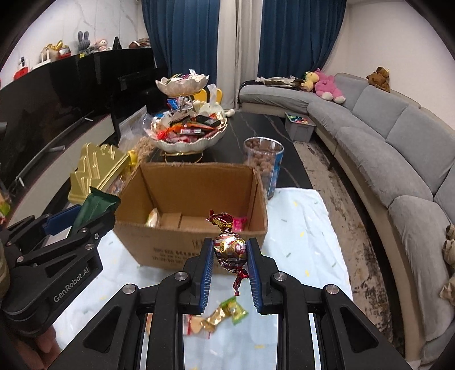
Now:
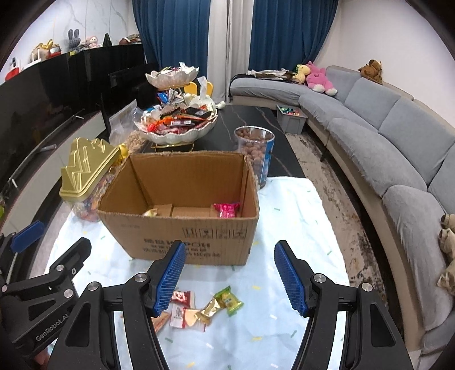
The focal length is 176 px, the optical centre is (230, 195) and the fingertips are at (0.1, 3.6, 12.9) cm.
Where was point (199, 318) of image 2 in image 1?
[204, 326]
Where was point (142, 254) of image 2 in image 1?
[150, 261]
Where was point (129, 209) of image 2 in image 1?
[138, 217]
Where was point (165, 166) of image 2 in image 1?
[175, 176]
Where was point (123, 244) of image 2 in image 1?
[132, 252]
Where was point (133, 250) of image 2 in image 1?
[141, 258]
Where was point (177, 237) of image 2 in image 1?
[187, 249]
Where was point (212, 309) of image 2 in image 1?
[218, 318]
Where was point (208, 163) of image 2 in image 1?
[218, 175]
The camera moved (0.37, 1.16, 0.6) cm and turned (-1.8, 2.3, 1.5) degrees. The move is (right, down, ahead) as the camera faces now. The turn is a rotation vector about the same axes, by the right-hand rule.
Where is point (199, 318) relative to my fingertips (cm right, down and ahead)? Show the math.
Match in image 1: (204, 326)
Lens distortion: too large to triangulate
Depth: about 23.1 cm
Right of the camera: about -5.0 cm
Down from the camera: about 20.0 cm
Offset = (right, down, depth) - fingertips = (-5.0, 20.0, 23.1) - (0.1, 3.6, 12.9) = (-5.1, 16.4, 10.2) cm
Between the fingers? no
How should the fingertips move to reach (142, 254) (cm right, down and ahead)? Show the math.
Match in image 1: (150, 261)
Lens distortion: too large to triangulate
Depth: about 28.2 cm
Right of the camera: about -16.3 cm
Down from the camera: about 10.8 cm
Offset = (right, down, depth) - fingertips = (-16.3, 10.8, 28.2) - (0.1, 3.6, 12.9) = (-16.4, 7.2, 15.3) cm
Between the fingers? no
